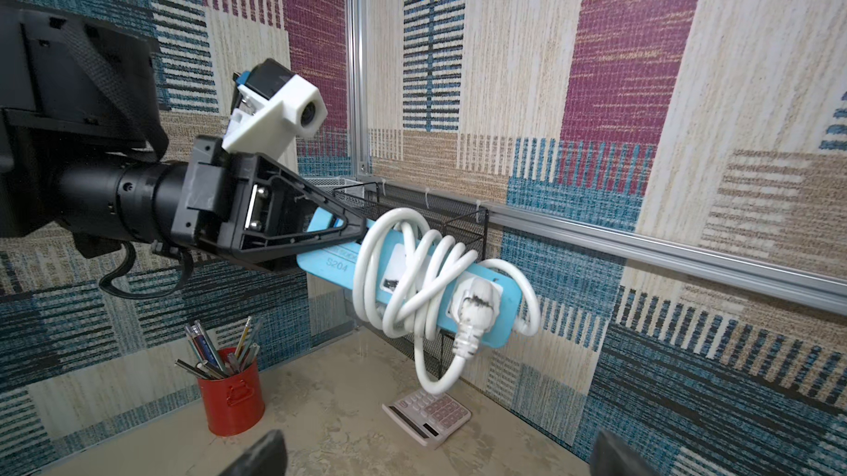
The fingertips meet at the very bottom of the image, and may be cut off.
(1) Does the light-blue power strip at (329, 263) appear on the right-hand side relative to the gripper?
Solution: No
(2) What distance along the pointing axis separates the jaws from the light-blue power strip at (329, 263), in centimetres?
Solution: 14 centimetres
